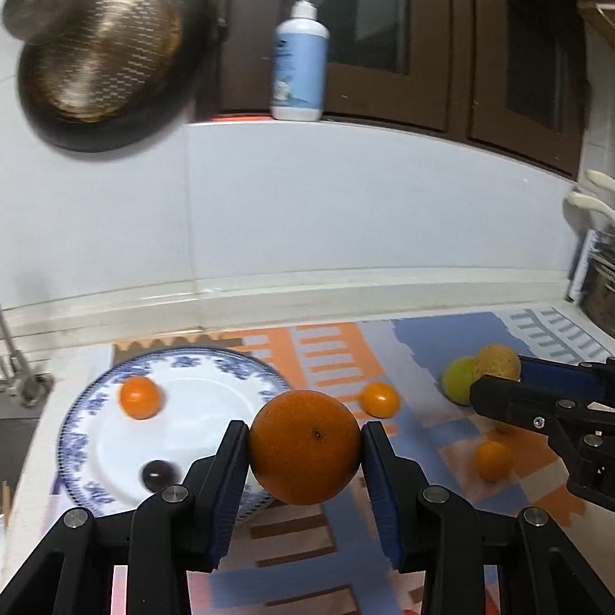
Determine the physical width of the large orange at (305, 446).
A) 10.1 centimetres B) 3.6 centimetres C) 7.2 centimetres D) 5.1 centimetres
B
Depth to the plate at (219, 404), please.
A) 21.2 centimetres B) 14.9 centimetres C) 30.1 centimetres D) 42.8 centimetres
C
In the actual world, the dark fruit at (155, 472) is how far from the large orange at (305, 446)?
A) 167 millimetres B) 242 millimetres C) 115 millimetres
A
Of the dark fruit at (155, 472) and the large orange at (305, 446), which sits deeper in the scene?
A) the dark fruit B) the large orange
A
